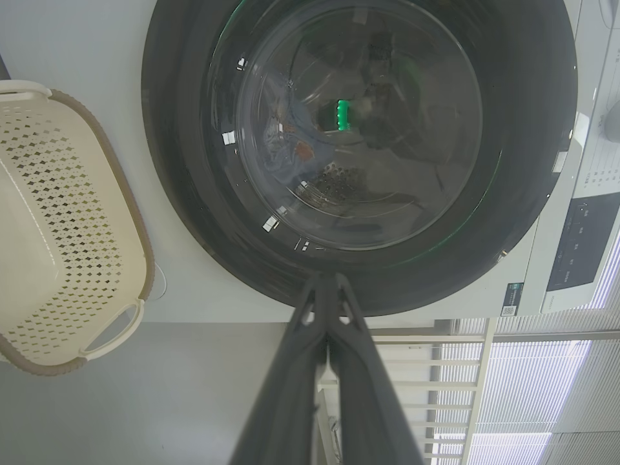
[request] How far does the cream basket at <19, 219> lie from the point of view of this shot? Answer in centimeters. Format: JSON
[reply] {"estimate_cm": 46.6}
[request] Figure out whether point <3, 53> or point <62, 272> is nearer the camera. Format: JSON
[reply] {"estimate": "point <3, 53>"}
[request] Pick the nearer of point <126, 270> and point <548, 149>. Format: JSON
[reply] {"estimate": "point <548, 149>"}
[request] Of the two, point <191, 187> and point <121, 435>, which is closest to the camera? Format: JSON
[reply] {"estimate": "point <191, 187>"}
